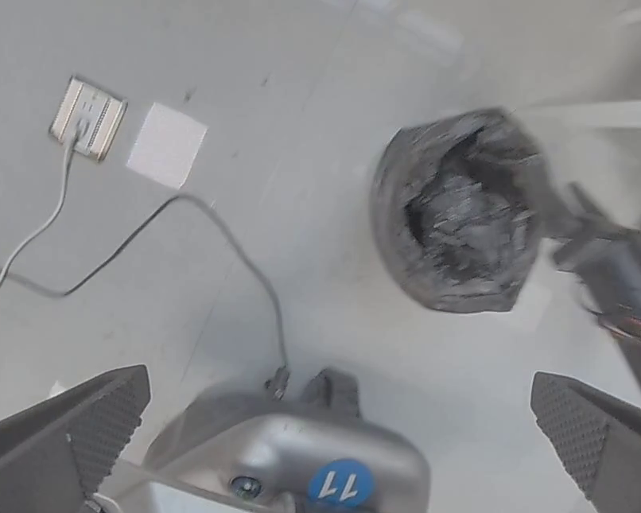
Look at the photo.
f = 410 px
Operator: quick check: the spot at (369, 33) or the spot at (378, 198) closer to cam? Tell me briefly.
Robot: The spot at (378, 198), I think.
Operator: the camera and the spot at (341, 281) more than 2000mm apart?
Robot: nope
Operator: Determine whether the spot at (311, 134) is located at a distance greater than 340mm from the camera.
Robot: yep
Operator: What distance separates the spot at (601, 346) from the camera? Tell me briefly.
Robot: 935mm or so.
